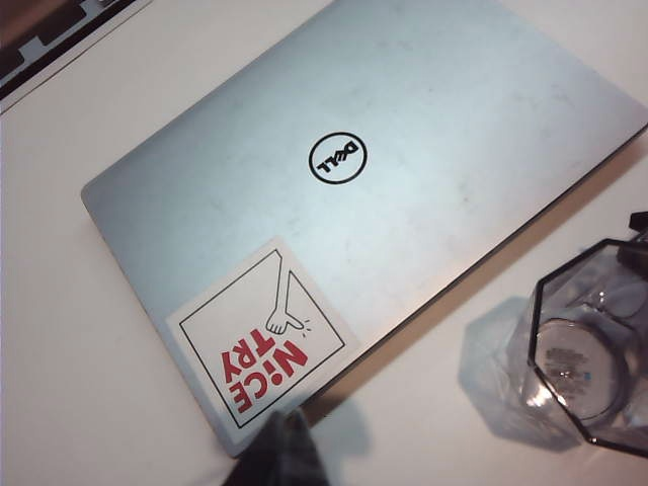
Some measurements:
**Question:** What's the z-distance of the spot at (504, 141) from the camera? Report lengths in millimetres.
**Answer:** About 292 millimetres

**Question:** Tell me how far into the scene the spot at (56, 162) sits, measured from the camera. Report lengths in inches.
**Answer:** About 15.1 inches

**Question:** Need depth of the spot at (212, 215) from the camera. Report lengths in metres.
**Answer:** About 0.313 metres

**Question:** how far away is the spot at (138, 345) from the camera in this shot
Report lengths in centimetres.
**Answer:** About 31.3 centimetres

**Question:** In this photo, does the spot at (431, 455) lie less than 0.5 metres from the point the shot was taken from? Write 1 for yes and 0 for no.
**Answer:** 1

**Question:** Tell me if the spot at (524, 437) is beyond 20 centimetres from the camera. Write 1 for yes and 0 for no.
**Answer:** 1

